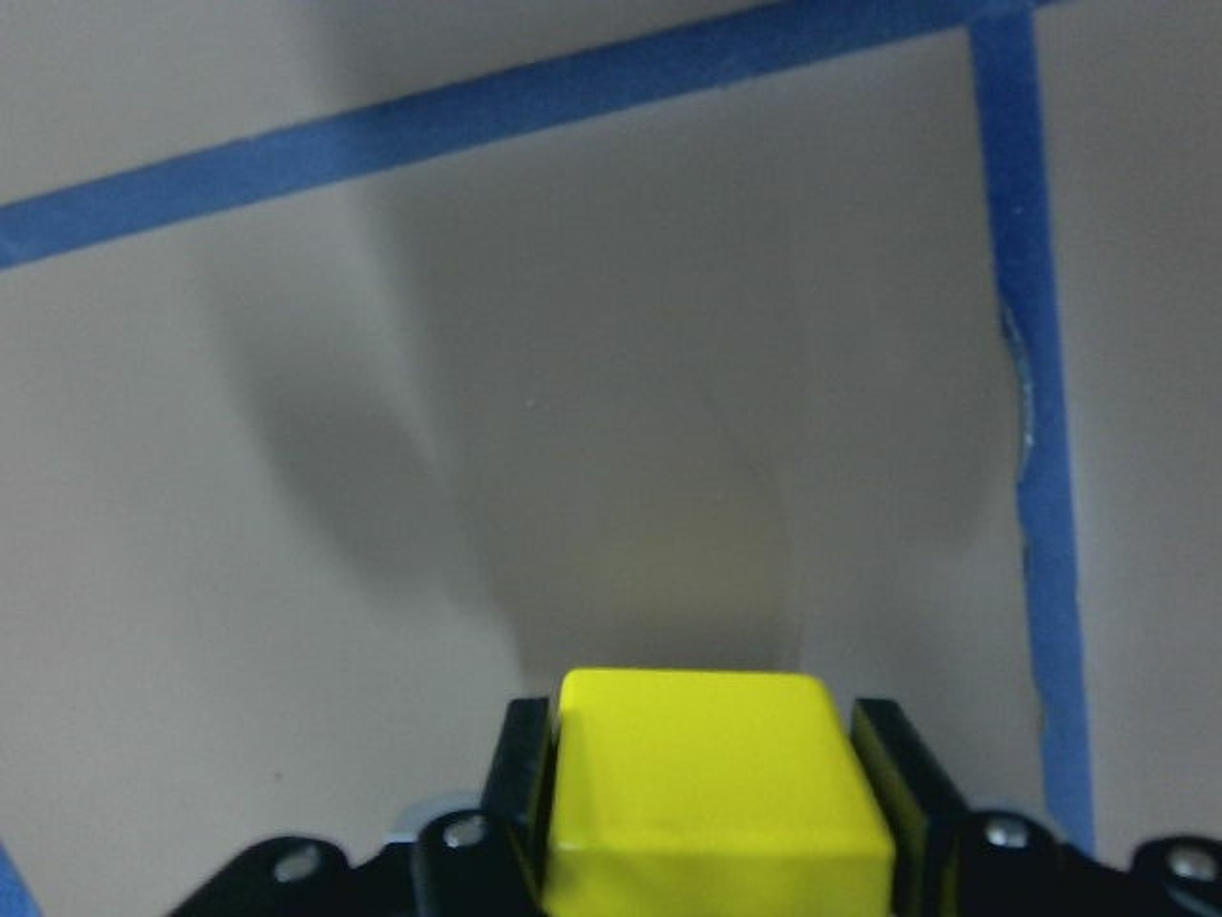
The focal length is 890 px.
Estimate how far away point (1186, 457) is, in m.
0.172
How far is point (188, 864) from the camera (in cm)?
21.5
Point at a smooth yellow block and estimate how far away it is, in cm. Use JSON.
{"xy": [715, 797], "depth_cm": 12.9}
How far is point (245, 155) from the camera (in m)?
0.157
